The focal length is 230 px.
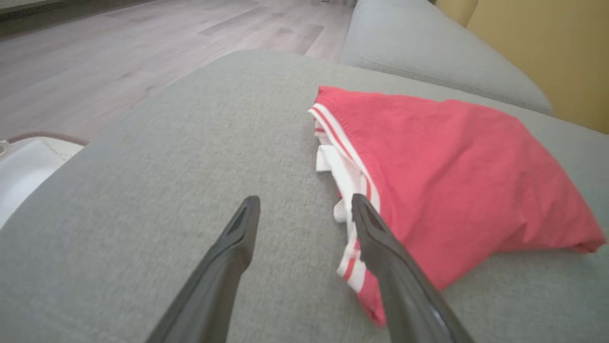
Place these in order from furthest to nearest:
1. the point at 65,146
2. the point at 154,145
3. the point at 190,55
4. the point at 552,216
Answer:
the point at 190,55
the point at 65,146
the point at 154,145
the point at 552,216

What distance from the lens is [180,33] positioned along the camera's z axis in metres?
1.451

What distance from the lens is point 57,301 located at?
13.2 centimetres

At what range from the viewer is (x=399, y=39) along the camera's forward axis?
0.652m

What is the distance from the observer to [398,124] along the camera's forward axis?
7.50 inches

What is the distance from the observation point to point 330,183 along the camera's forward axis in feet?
0.642

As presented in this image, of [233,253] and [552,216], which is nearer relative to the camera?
[233,253]

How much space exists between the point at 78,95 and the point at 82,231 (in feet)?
3.493

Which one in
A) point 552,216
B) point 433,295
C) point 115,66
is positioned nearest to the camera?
point 433,295

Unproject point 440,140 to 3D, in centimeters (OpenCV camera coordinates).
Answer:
(10.8, -3.2, 17.9)

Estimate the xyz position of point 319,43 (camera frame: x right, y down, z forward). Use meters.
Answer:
(0.129, -1.016, 1.703)

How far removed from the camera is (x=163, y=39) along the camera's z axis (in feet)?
4.386

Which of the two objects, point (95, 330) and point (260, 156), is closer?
point (95, 330)

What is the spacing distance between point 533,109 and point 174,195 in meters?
0.797

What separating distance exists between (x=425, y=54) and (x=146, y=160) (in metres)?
0.670

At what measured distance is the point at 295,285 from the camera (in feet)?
0.481

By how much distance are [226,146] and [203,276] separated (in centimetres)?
16.4

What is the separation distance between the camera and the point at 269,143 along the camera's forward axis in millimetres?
221

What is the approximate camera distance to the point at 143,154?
20.3 cm

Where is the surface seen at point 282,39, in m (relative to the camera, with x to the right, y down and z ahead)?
(-0.139, -1.007, 1.642)

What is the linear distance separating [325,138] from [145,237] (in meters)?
0.158

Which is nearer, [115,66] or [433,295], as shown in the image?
[433,295]

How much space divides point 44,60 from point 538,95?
74.66 inches
